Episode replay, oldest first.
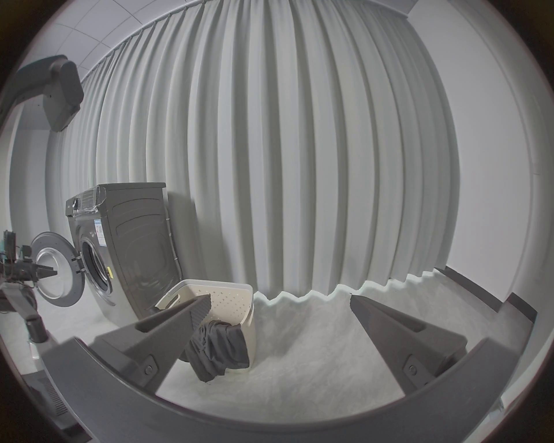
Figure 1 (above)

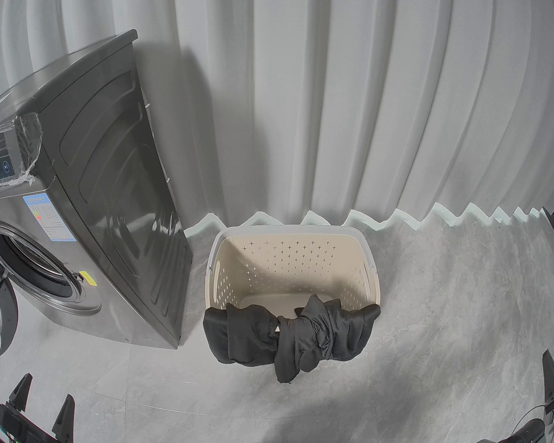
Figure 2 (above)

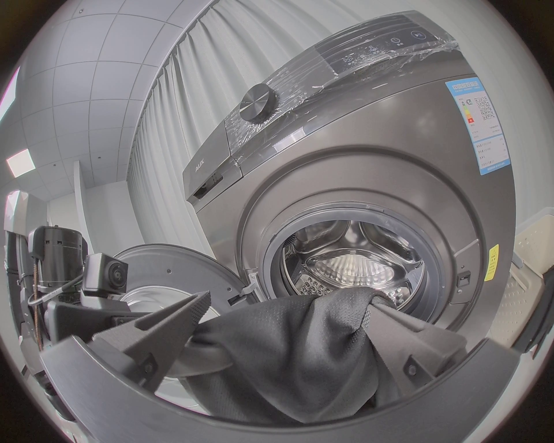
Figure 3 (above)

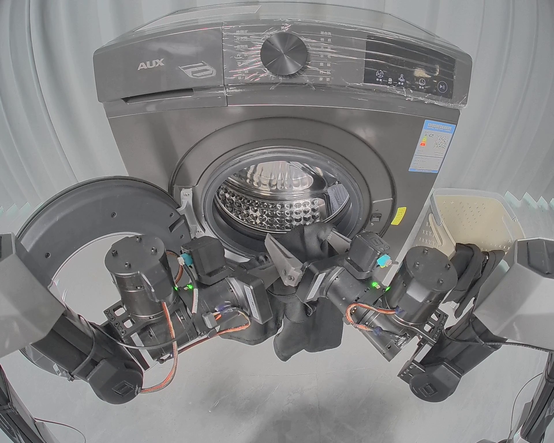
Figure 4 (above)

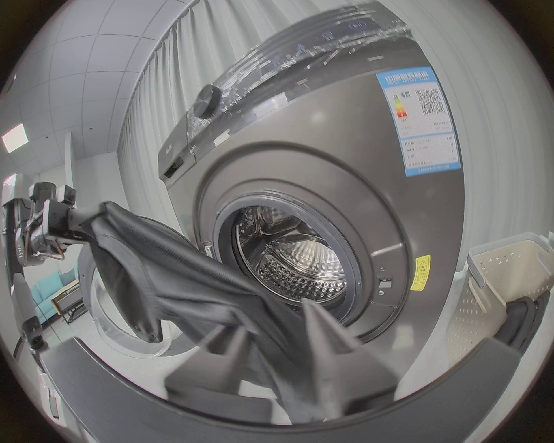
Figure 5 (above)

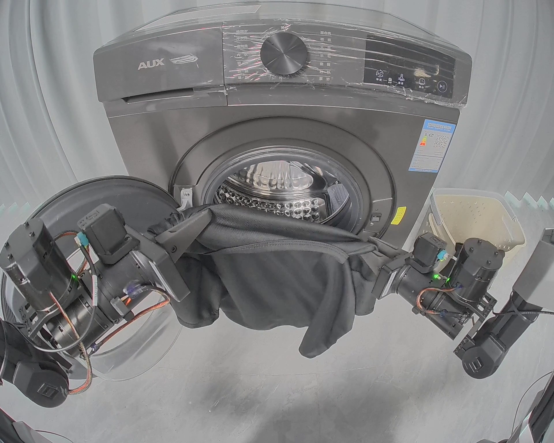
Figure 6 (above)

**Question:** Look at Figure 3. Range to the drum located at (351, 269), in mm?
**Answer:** 494 millimetres

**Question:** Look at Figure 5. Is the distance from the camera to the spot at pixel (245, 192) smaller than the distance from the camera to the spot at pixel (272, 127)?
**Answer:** no

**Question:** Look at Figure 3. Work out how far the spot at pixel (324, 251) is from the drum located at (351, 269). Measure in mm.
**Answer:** 116 millimetres

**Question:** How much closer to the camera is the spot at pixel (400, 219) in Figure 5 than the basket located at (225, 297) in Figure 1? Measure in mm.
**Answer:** 514 millimetres

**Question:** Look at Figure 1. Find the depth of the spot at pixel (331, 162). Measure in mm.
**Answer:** 789 millimetres

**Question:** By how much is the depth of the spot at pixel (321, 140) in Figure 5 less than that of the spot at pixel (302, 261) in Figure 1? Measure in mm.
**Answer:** 779 millimetres

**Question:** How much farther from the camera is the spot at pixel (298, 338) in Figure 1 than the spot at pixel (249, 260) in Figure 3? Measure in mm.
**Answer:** 353 millimetres

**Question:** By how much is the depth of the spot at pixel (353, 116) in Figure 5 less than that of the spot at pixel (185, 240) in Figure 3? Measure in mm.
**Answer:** 1366 millimetres

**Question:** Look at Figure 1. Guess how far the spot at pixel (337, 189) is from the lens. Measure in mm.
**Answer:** 809 millimetres

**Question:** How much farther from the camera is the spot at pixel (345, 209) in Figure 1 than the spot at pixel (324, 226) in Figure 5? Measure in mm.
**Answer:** 697 millimetres

